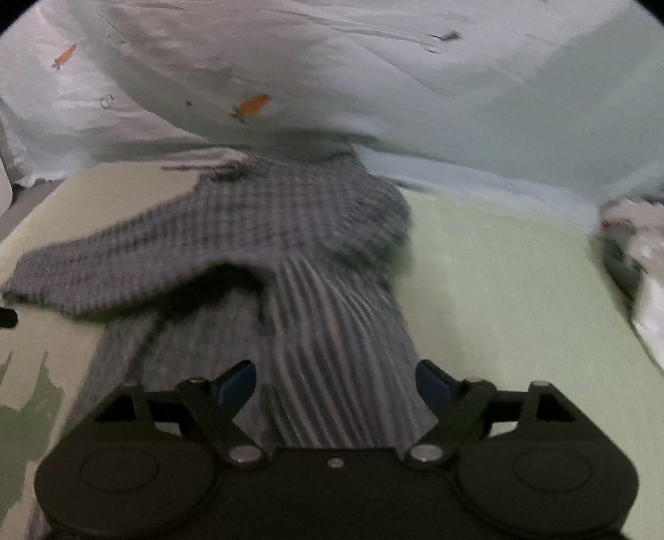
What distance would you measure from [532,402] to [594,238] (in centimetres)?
58.6

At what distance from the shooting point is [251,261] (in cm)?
21.3

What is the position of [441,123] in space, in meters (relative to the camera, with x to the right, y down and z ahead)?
(0.148, -0.237, 0.380)

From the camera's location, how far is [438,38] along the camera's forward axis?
28.0 centimetres

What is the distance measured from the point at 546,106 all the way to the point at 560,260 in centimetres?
23.6

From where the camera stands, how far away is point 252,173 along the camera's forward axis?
38.3cm

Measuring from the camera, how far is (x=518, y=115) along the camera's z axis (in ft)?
1.13

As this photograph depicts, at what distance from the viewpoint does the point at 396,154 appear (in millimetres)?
441

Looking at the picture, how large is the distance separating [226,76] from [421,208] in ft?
1.13

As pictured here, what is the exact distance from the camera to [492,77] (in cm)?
30.3

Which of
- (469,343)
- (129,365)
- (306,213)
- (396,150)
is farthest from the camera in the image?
(396,150)

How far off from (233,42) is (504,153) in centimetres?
44.0

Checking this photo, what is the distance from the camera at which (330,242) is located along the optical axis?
0.28 m

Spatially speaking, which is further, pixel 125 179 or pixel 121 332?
pixel 125 179

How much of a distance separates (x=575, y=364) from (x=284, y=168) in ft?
1.43

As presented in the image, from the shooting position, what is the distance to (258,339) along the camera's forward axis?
198mm

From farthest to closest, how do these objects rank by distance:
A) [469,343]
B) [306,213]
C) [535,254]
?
[535,254] → [306,213] → [469,343]

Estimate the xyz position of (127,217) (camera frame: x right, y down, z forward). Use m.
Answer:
(-0.300, -0.101, 0.353)

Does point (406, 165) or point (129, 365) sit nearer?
point (129, 365)

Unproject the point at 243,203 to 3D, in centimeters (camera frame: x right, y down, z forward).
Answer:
(-10.5, -9.3, 31.7)

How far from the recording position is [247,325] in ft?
0.67

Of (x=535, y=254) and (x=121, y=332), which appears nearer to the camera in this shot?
(x=121, y=332)

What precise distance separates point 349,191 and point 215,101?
26.6 centimetres
